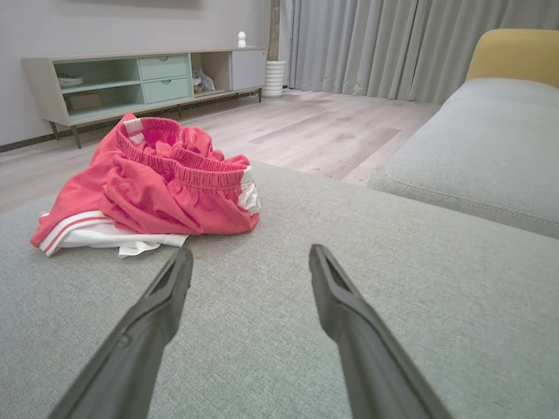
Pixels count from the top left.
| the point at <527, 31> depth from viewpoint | 7.1 ft. |
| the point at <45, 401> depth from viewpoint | 0.5 ft. |
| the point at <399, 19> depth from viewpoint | 10.7 ft. |
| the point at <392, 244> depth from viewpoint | 0.9 ft. |
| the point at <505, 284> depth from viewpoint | 0.8 ft. |
